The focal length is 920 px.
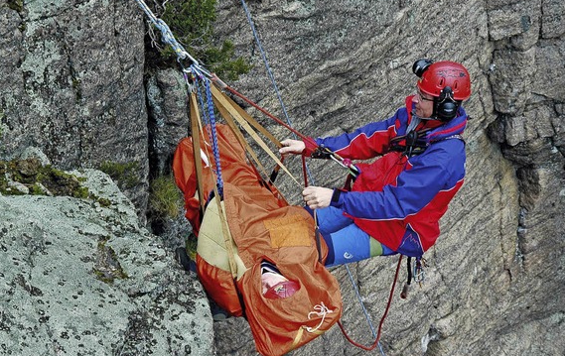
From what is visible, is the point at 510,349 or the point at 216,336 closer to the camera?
the point at 216,336

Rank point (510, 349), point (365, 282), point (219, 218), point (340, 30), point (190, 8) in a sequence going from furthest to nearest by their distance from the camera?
1. point (510, 349)
2. point (365, 282)
3. point (340, 30)
4. point (190, 8)
5. point (219, 218)

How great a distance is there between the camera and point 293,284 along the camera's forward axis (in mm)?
7423

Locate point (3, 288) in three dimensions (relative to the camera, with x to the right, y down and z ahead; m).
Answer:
(-1.82, 0.72, 6.00)

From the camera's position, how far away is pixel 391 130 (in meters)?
8.77

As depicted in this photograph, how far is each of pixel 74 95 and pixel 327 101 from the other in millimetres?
4376

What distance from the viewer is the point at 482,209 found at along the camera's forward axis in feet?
52.7

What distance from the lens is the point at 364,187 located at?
850 cm

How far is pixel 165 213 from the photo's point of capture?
9937 millimetres

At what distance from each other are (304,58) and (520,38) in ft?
16.8

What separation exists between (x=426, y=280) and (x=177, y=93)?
6.88 metres

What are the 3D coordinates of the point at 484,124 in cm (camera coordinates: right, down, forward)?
(341, -91, 1557)

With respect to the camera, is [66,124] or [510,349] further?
[510,349]

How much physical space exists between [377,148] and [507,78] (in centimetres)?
702

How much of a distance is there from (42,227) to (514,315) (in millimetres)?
12662

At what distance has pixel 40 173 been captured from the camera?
7.75m

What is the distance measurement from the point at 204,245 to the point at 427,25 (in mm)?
6654

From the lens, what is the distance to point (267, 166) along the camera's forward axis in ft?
36.7

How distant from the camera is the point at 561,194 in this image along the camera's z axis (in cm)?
1712

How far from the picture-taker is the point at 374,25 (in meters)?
12.0

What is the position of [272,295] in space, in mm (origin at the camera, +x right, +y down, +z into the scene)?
(-79, 934, 7341)

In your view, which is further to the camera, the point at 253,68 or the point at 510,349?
the point at 510,349

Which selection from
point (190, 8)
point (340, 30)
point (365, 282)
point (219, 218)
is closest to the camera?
point (219, 218)
